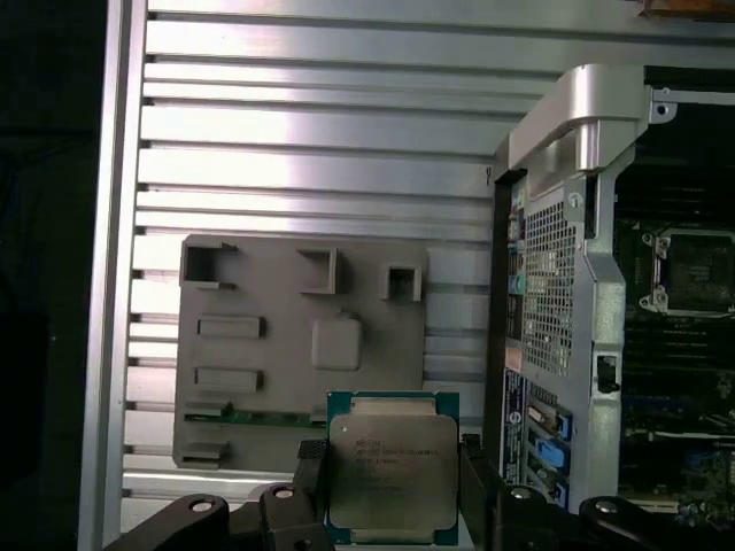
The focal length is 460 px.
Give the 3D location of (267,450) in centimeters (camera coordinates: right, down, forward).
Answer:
(-8.7, 15.1, 40.2)

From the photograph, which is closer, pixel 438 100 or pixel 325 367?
pixel 325 367

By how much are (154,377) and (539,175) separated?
36.7 centimetres

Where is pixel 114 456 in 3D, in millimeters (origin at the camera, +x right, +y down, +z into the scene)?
(-228, 160, 409)

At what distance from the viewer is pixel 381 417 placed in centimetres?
15.1

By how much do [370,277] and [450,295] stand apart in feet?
0.245

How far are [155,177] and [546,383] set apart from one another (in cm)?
37.0

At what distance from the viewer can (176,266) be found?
0.413 meters

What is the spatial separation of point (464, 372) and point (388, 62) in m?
0.291

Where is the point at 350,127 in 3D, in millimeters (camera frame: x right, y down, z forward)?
(-13, -139, 415)

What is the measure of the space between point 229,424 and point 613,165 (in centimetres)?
35.6

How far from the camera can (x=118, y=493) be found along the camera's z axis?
0.409 metres

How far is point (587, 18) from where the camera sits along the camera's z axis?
0.417 m

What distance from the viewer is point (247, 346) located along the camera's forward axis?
40.4 centimetres

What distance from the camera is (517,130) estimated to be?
339mm

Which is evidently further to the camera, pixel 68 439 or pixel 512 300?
pixel 68 439

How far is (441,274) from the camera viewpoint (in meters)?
0.412

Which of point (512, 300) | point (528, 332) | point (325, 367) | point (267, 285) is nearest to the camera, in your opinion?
point (325, 367)

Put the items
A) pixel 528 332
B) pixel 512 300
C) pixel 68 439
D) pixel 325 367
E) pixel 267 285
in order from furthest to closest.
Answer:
pixel 68 439 → pixel 267 285 → pixel 512 300 → pixel 528 332 → pixel 325 367

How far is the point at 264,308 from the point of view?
0.405 m

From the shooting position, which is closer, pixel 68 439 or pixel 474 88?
pixel 474 88

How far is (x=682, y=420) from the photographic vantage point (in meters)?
0.340

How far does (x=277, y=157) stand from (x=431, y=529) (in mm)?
344
